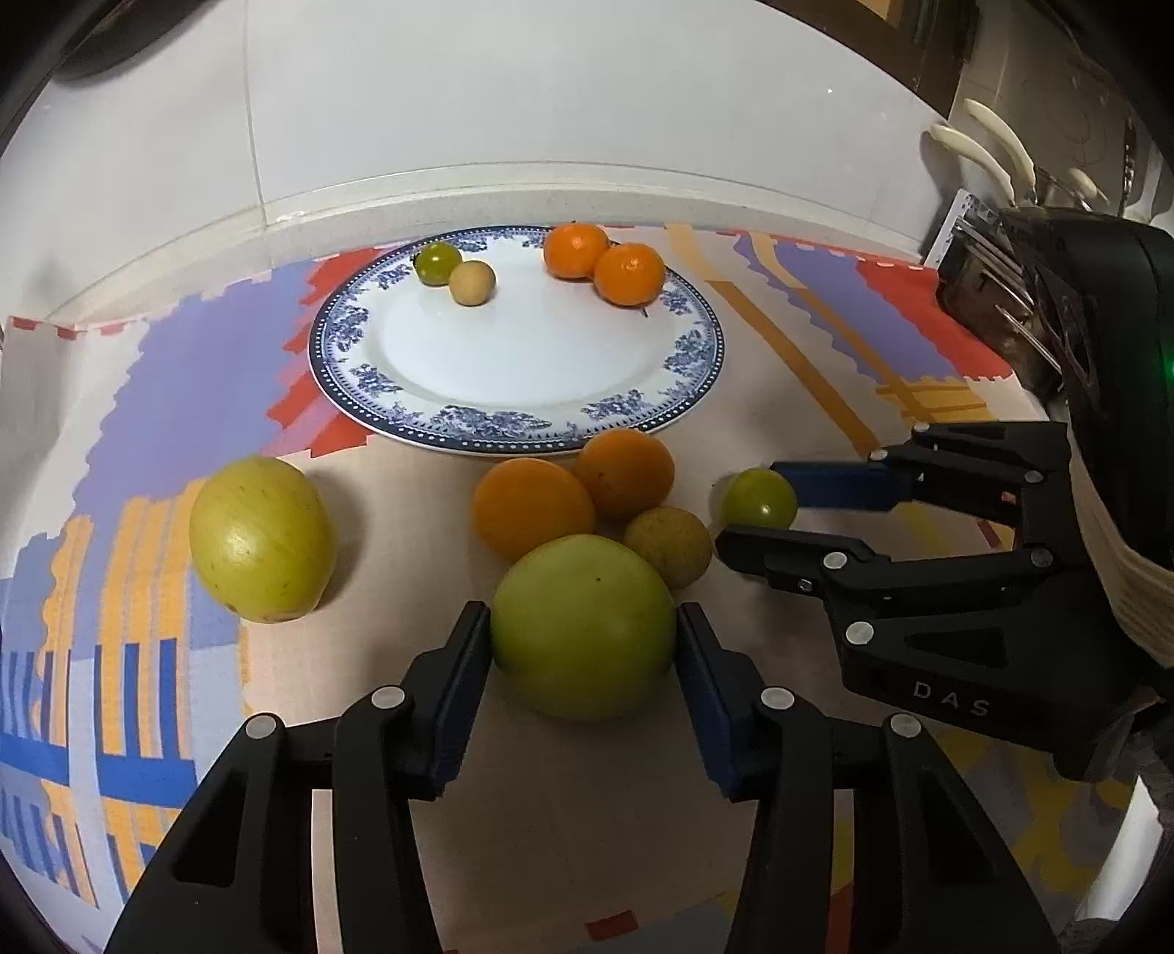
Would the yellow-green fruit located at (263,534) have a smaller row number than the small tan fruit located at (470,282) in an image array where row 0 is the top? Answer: no
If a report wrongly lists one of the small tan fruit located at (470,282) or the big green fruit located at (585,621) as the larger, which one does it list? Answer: the small tan fruit
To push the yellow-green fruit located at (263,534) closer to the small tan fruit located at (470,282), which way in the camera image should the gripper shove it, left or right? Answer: right
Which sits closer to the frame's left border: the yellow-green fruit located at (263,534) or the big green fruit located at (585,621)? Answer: the yellow-green fruit
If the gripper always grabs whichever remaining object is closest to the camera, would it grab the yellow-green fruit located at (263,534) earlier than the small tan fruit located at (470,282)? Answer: yes
